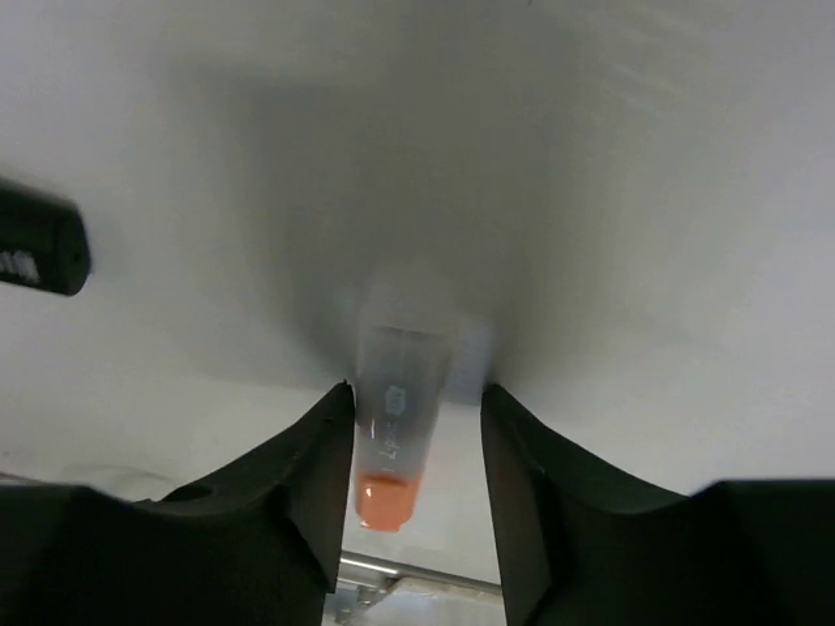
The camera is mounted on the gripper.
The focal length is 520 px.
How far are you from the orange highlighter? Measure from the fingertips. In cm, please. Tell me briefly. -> The straight-line distance between the gripper tips and the orange highlighter is 2 centimeters.
